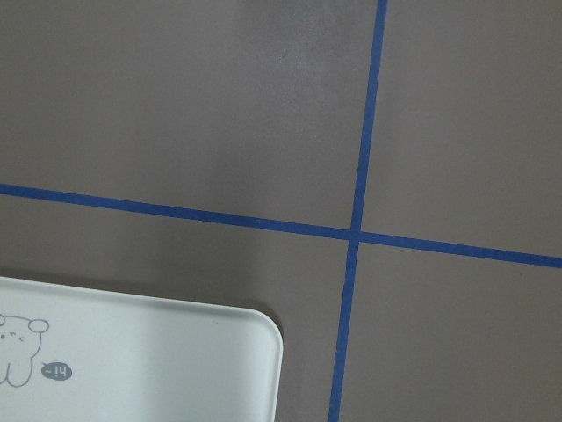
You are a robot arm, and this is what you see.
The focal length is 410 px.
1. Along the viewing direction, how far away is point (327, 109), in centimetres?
40.3 cm
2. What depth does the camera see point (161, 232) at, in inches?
15.3 in
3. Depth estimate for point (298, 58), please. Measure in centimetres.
40.8 cm
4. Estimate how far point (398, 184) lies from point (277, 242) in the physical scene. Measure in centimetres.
13.2 cm
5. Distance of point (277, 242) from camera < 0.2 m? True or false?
False
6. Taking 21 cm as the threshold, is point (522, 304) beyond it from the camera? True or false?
True
